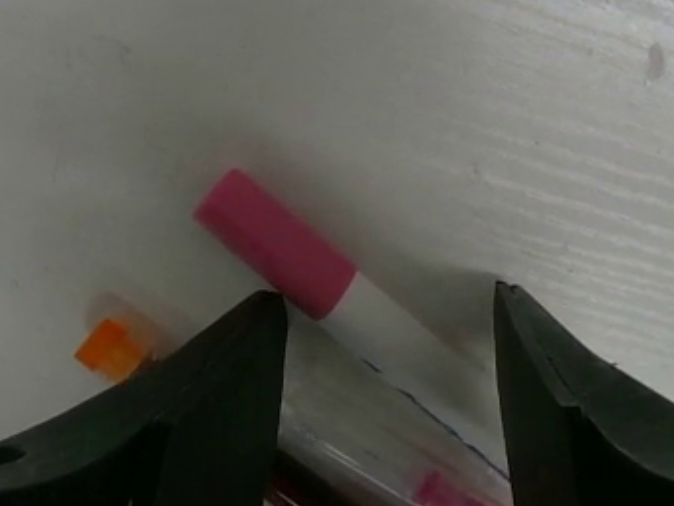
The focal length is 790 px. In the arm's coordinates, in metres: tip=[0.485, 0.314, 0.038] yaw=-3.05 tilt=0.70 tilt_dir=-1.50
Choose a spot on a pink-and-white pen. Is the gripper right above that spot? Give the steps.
Pink-and-white pen: pixel (238, 211)
Where the gripper would land: (389, 299)
Offset right in the image: about -0.026 m
Offset up in the image: about 0.018 m
Image right, in the arm's axes = (cos(yaw), sin(yaw)) = (cos(-3.05), sin(-3.05)) = (-0.996, -0.091)
Image up, in the arm's axes = (-sin(yaw), cos(yaw)) = (0.091, -0.996)
Move = offset right * image right + offset up * image up = -0.026 * (-0.996, -0.091) + 0.018 * (0.091, -0.996) = (0.028, -0.016) m
Goal = tip + move = (0.485, 0.314) + (0.028, -0.016) = (0.513, 0.298) m
Distance to move = sqrt(0.028^2 + (-0.016)^2) = 0.032 m
Lined up (within 0.02 m)? 0.032 >= 0.02, so no
